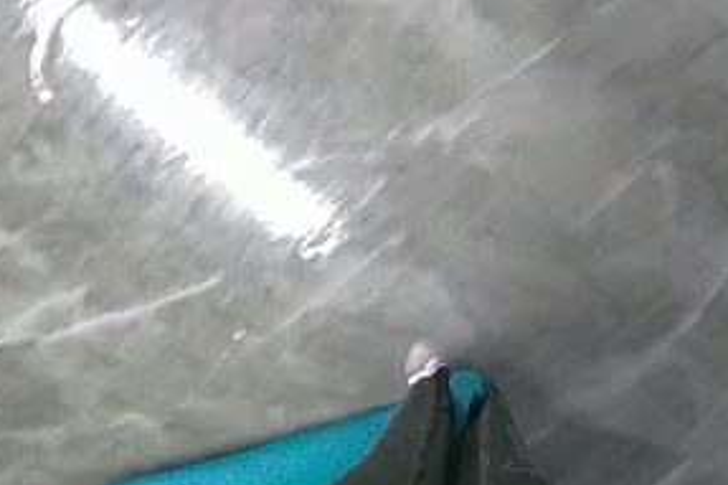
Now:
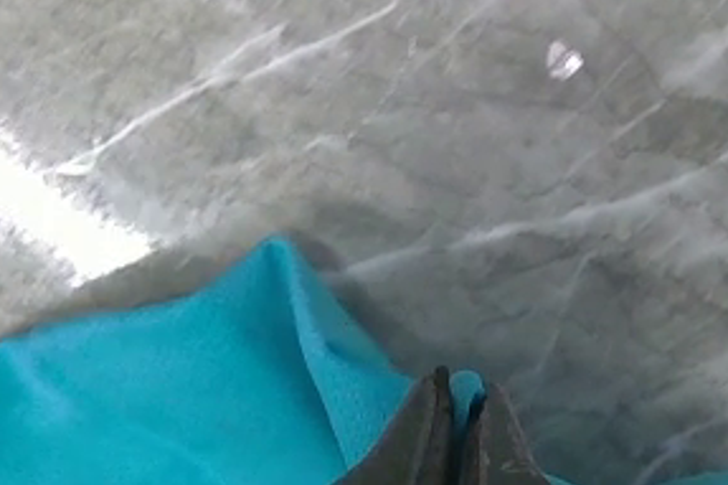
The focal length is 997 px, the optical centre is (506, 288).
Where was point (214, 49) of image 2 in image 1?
[8, 304]
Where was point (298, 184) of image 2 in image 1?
[104, 461]
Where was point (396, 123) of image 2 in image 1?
[219, 411]
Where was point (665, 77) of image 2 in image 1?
[558, 400]
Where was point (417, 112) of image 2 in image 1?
[243, 403]
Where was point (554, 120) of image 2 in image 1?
hidden
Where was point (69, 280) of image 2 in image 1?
out of view
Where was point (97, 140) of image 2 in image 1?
out of view
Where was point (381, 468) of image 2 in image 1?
on the gripper
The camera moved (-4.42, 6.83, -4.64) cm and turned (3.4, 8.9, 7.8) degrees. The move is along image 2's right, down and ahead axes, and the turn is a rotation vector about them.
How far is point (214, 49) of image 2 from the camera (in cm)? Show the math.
Same point in image 1: (8, 304)
Lens distortion: small
Corrected for the turn = (8, 304) rotated by (-3.4, -8.9, -7.8) degrees = (-194, 454)
Parallax in x = -194 - 214 = -408 px
Pixels from centre = -194 - 506 = -700 px
Depth = (focal length × move right - pixels from centre × move ahead) / parallax = (997 × (-4.42) - (-700) × (-4.64)) / (-408) = (-4406.74 - 3248) / (-408) = -7654.74 / (-408) = 18.8 cm
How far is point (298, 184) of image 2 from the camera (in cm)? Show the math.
Same point in image 1: (104, 461)
Lens distortion: small
Corrected for the turn = (104, 461) rotated by (-3.4, -8.9, -7.8) degrees = (-62, 608)
Parallax in y = 608 - 184 = 424 px
Pixels from centre = 608 - 288 = 320 px
Depth = (focal length × move down - pixels from centre × move ahead) / parallax = (997 × 6.83 - 320 × (-4.64)) / 424 = (6809.51 - (-1484.8)) / 424 = 8294.31 / 424 = 19.6 cm
